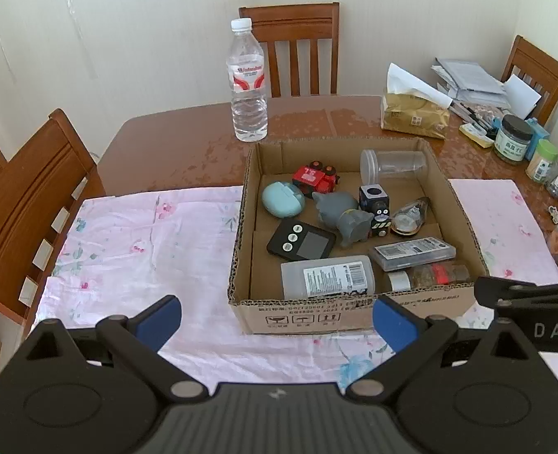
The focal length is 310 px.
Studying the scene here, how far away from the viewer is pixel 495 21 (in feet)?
3.011

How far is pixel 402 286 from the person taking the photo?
0.900ft

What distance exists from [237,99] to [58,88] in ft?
4.250

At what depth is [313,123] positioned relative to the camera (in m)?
0.570

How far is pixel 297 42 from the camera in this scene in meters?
1.062

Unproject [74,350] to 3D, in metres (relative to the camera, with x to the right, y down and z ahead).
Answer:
(-0.055, 0.034, 0.064)

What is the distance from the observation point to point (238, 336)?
1.010 ft

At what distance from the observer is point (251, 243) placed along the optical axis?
35.7cm

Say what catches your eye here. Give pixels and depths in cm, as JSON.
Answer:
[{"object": "pink cloth", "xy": [137, 246], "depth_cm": 39.3}, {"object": "worktop", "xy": [182, 151], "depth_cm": 53.9}, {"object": "box", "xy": [322, 316], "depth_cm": 27.0}]

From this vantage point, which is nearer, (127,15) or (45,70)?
(127,15)

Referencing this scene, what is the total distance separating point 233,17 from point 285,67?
0.303 meters

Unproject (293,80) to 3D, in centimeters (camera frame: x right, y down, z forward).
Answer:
(6.1, -60.3, 116.8)

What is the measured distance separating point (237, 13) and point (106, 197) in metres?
0.958

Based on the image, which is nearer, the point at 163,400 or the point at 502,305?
the point at 163,400

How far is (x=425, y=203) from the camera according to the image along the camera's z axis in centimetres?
37.7

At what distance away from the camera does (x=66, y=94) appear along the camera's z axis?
114.6 cm

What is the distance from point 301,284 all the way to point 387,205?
0.496 feet

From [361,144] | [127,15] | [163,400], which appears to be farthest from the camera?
[127,15]
